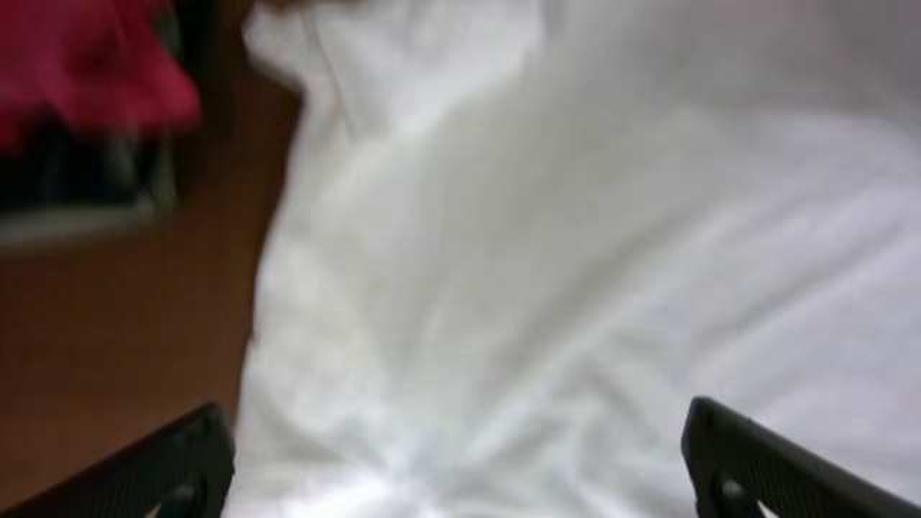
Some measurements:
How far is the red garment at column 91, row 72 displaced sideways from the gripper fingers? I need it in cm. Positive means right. -21.8
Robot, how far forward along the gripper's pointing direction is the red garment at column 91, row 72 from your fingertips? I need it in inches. 8.7
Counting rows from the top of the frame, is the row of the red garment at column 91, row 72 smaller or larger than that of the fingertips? smaller
